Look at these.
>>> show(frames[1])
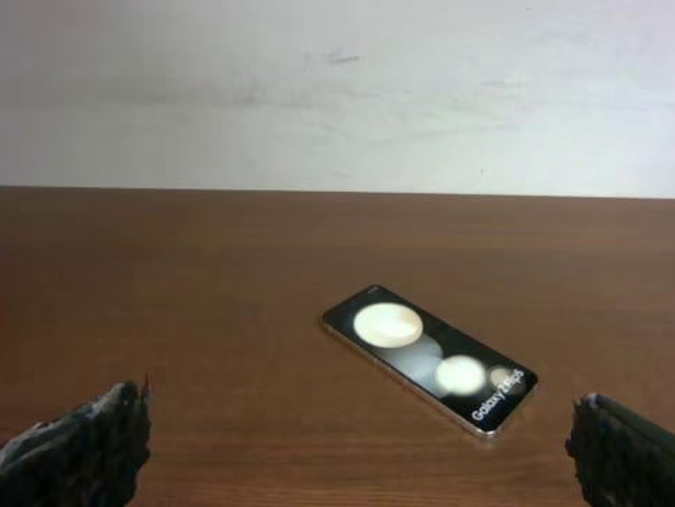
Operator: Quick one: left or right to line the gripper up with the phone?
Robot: right
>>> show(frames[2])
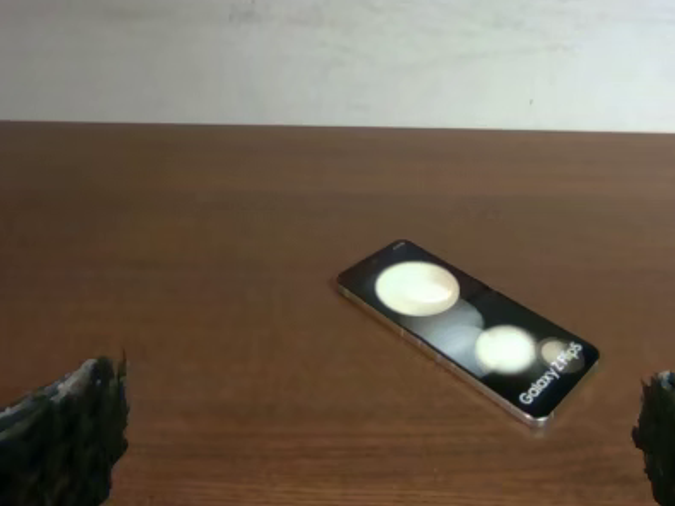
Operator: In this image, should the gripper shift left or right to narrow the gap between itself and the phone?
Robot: right
